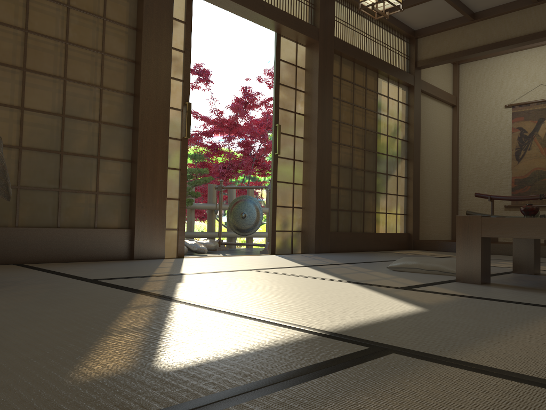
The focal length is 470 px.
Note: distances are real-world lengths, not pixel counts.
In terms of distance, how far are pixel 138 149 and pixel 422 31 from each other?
4.61m

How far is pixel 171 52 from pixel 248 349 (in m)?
3.14

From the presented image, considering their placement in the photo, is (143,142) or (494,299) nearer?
(494,299)

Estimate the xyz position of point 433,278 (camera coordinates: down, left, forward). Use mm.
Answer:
(408, -885, 2613)

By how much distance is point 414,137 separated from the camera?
21.0 feet

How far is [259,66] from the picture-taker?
11.9 m

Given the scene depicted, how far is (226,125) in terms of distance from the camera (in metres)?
8.77

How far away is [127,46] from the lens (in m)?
3.51

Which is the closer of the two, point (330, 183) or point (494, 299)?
point (494, 299)

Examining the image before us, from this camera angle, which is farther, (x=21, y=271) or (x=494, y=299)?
(x=21, y=271)

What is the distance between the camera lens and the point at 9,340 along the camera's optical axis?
3.44ft

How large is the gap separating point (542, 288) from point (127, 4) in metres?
3.29

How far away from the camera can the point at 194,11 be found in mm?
11215

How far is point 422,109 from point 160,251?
465 centimetres

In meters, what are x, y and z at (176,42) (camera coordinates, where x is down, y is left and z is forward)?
(-1.36, 0.80, 3.95)

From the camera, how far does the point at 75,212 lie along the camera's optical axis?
10.6ft

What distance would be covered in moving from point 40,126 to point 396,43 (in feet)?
15.7

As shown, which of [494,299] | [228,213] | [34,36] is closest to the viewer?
[494,299]

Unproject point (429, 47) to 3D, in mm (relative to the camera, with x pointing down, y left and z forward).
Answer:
(-2125, -2111, 6379)

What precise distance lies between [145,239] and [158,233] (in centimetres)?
12

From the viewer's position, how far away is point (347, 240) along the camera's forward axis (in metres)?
5.36

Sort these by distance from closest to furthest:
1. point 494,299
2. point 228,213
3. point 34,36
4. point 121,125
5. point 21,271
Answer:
point 494,299
point 21,271
point 34,36
point 121,125
point 228,213

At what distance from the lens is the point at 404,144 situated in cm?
640
